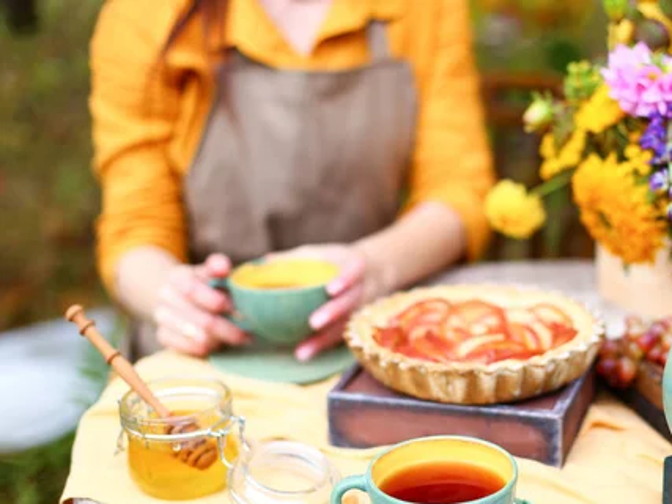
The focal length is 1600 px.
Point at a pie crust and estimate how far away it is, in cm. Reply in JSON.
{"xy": [474, 374], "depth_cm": 140.6}
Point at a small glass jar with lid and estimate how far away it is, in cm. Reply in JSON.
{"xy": [222, 457], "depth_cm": 140.8}
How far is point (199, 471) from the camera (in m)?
1.398
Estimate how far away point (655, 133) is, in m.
1.514
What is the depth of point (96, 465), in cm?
146.0
